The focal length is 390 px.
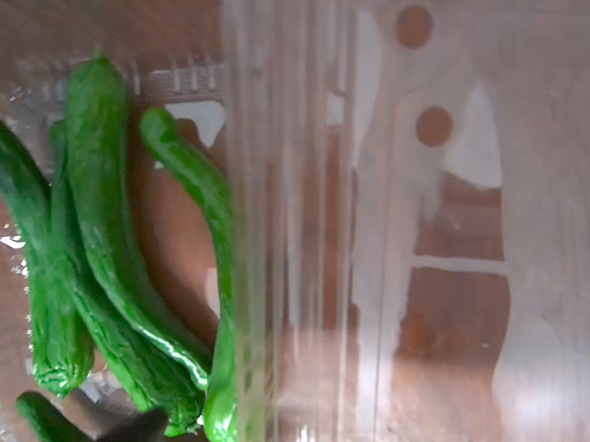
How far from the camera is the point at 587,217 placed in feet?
0.330

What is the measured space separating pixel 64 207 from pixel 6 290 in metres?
0.062

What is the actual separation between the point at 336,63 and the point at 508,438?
0.111 m

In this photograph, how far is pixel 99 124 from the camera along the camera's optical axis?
0.119 metres

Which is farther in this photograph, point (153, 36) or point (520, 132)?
point (153, 36)

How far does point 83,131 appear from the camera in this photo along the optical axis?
12.0cm

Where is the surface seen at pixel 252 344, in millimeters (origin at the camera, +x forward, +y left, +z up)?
(117, 13, -36)

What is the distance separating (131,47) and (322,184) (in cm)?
7.5

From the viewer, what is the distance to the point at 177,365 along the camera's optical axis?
0.124 meters

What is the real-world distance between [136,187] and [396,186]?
84 mm

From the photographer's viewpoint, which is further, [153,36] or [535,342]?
[153,36]

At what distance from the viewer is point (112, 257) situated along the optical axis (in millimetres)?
121

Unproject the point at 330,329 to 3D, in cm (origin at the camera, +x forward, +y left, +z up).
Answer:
(11.8, -1.1, -3.1)

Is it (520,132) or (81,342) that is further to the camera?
(81,342)

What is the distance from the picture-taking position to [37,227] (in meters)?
0.130

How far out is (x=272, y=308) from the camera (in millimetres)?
119

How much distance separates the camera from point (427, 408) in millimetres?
115

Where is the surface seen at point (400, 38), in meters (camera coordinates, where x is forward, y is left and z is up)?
(0.108, -0.027, 0.044)

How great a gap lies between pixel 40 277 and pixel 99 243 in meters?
0.030

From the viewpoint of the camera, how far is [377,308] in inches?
4.53

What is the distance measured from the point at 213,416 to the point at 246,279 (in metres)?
0.041
